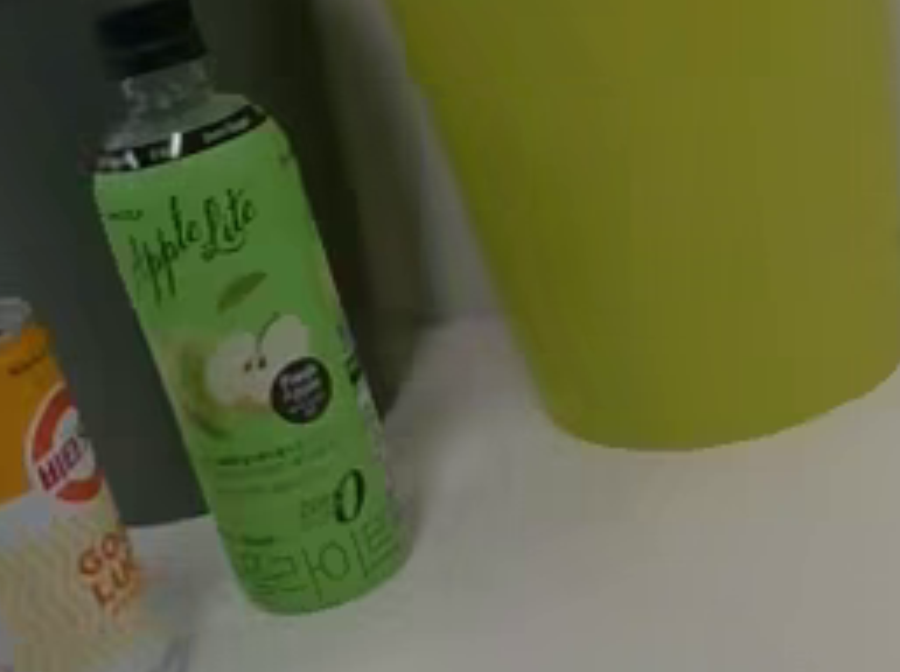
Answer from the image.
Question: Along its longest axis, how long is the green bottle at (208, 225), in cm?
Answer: 20.4 centimeters

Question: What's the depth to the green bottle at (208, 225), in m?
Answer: 0.416 meters

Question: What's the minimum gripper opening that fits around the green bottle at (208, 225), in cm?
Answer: 6.2 centimeters

